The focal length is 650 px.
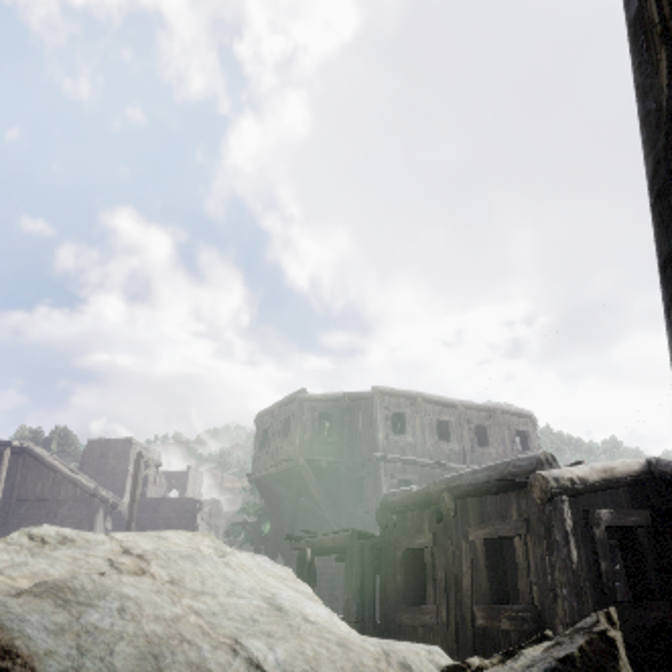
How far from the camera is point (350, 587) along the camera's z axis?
538 inches

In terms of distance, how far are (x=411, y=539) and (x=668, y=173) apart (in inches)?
480

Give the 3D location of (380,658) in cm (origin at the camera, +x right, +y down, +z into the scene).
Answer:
(39, 304, 697)

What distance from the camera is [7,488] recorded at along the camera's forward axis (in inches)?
1553

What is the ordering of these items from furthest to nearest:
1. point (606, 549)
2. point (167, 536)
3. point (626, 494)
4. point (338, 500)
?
1. point (338, 500)
2. point (626, 494)
3. point (606, 549)
4. point (167, 536)

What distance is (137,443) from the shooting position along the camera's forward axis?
181 ft

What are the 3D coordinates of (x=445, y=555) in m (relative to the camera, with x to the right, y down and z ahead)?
(1.82, 3.64, 12.19)

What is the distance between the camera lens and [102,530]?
41.4 meters

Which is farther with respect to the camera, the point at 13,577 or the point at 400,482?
the point at 400,482

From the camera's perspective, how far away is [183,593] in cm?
692

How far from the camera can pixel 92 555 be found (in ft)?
23.2

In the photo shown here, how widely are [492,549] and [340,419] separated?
18790 mm

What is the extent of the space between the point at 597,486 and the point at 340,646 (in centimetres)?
563

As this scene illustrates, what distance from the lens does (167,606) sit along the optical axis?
634cm

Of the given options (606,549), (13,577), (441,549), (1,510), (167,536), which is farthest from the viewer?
(1,510)

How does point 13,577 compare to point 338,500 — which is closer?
point 13,577

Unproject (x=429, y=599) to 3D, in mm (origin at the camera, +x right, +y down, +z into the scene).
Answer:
(1541, 4421, 12358)

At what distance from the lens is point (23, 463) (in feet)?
131

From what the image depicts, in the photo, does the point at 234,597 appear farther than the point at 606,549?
No

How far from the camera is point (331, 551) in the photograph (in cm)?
1545

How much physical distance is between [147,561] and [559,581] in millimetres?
5807

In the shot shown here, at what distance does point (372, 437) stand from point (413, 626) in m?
15.4

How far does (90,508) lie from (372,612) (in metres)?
30.5
